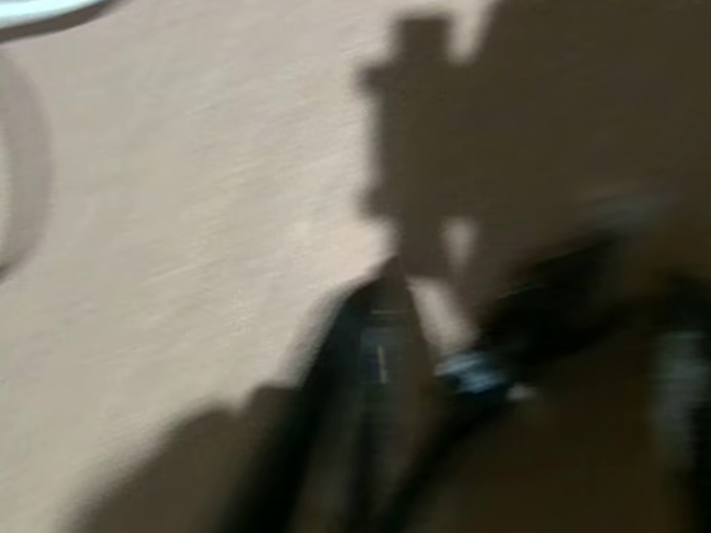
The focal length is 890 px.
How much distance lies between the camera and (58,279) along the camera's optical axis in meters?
0.170

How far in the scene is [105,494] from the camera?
16.2 cm

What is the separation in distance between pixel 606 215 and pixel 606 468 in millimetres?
35

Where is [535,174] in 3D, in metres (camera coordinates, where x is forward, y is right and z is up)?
(0.126, 0.026, 0.013)

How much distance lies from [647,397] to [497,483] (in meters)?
0.025

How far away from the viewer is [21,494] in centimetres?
17.2

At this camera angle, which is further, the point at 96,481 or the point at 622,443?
the point at 96,481

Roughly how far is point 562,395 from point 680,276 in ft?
0.075

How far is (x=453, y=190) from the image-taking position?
13.2 centimetres

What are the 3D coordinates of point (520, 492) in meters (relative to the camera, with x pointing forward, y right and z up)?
(0.123, 0.024, -0.032)

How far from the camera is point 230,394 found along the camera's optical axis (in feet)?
0.492

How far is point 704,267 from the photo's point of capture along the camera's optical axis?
114 mm

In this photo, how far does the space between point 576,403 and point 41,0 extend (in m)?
0.119

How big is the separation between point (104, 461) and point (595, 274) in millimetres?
95

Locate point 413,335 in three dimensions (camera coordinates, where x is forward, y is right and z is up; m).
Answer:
(0.134, 0.009, -0.011)

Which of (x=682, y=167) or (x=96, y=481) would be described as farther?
(x=96, y=481)

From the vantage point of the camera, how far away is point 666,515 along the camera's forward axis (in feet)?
0.377

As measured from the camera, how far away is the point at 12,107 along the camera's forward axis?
0.177 m

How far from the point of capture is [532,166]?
0.126 metres

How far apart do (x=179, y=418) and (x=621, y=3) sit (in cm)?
9.7
